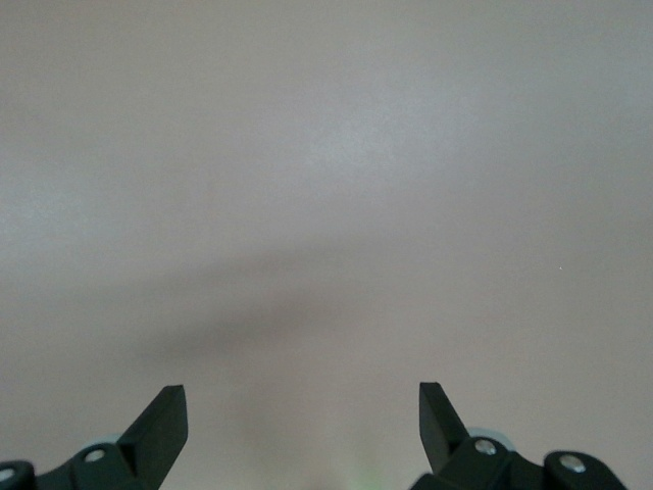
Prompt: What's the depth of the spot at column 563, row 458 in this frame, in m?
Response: 0.099 m

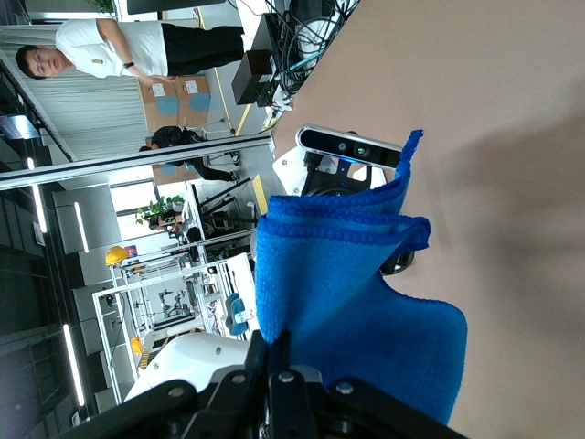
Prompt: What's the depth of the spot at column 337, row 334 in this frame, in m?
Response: 0.162 m

